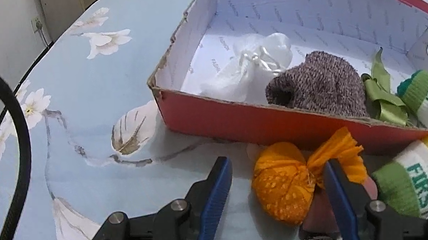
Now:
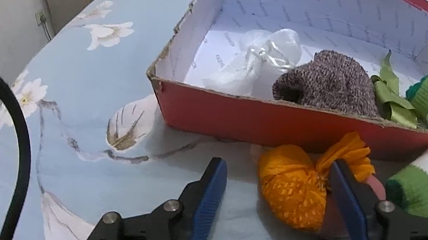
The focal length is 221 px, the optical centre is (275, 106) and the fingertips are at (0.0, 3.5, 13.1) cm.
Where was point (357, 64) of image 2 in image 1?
[346, 64]
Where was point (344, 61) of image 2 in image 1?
[334, 62]
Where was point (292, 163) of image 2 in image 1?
[282, 159]
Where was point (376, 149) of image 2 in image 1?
[367, 146]
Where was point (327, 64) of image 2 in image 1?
[317, 66]
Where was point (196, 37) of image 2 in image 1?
[192, 43]
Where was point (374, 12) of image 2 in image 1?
[365, 10]
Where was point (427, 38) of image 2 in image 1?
[418, 34]
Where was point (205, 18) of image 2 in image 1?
[200, 23]
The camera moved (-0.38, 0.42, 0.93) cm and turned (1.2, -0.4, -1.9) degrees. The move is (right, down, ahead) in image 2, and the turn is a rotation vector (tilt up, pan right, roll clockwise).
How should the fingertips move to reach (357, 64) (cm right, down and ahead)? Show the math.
In image 1: (346, 64)
Lens distortion: small
Without the rotation = (346, 64) rotated by (-1.2, 0.4, 1.9) degrees = (349, 71)
Shift in x = 349 - 357 = -8 px, too small to triangulate
Depth ≈ 16.2 cm
Right of the camera ≈ 6.4 cm
Down from the camera ≈ -3.3 cm
From the fingertips = (right, down, depth) - fingertips = (6.4, -3.3, 16.2) - (0.0, 3.5, 13.1) = (6.4, -6.8, 3.1) cm
Between the fingers? no
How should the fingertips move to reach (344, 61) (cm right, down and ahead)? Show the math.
In image 1: (334, 62)
Lens distortion: small
Without the rotation = (334, 62) rotated by (-1.2, 0.4, 1.9) degrees = (337, 69)
Shift in y = 69 - 61 = 8 px, too small to triangulate
Depth ≈ 15.8 cm
Right of the camera ≈ 5.2 cm
Down from the camera ≈ -3.3 cm
From the fingertips = (right, down, depth) - fingertips = (5.2, -3.3, 15.8) - (0.0, 3.5, 13.1) = (5.2, -6.8, 2.7) cm
Between the fingers? no
